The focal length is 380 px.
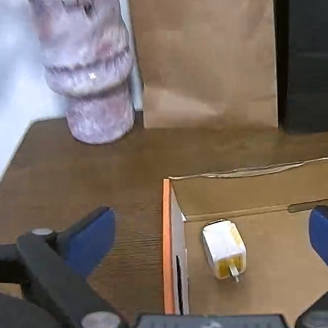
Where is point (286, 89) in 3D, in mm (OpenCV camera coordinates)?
(173, -105, 508)

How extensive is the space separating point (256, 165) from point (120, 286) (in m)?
0.245

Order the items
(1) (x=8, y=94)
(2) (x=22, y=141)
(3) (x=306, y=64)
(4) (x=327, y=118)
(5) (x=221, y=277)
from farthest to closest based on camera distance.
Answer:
(1) (x=8, y=94), (2) (x=22, y=141), (4) (x=327, y=118), (3) (x=306, y=64), (5) (x=221, y=277)

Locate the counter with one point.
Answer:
[94, 166]

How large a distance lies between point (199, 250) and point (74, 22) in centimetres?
31.4

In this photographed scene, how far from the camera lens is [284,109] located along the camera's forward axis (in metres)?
0.530

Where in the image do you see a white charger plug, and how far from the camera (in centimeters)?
(224,249), 35.2 centimeters

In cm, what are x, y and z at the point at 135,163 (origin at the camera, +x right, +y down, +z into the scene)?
(-4.1, 0.0, 53.6)

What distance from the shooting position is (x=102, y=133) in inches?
22.59

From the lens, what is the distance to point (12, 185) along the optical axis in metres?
0.532

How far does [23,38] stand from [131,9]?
21.2 cm

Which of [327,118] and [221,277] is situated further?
[327,118]

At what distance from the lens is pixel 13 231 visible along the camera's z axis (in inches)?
18.13

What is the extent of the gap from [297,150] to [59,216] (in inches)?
13.31

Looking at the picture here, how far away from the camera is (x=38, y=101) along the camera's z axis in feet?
2.224

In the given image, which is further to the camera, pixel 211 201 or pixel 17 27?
pixel 17 27

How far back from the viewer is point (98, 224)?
0.134 metres

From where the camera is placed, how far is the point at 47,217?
1.554 ft

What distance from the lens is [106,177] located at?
52.2cm
